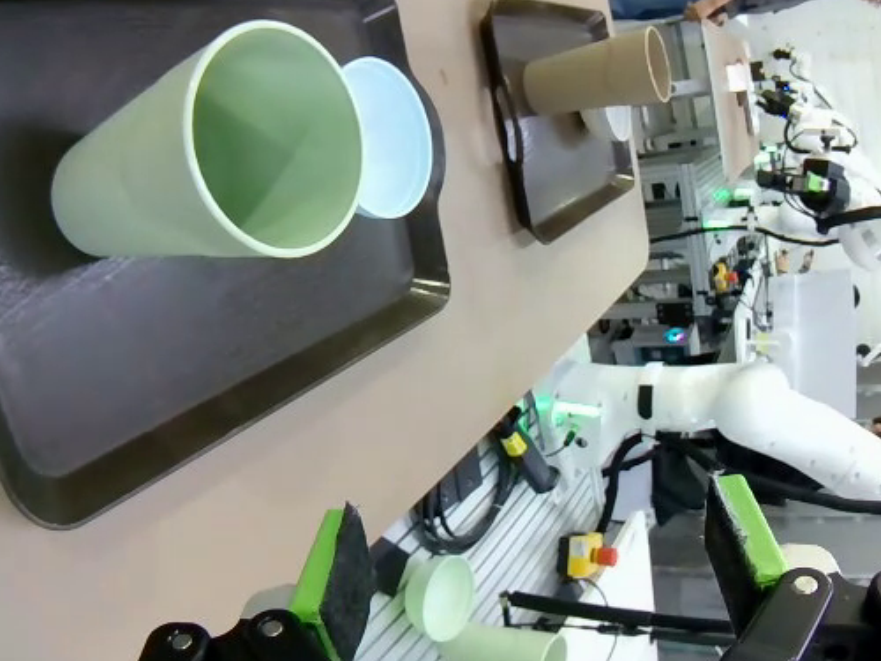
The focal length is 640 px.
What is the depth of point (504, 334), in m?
0.683
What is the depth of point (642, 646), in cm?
127.3
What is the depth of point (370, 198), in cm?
41.8
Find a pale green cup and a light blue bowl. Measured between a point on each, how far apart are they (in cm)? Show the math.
Pale green cup: pixel (236, 157), depth: about 28.5 cm
Light blue bowl: pixel (393, 113), depth: about 44.6 cm
Difference across the image: about 7.8 cm
Depth difference = 44.6 - 28.5 = 16.1 cm
Total distance = sqrt(difference across the image^2 + depth difference^2) = sqrt(7.8^2 + 16.1^2) = 17.9 cm
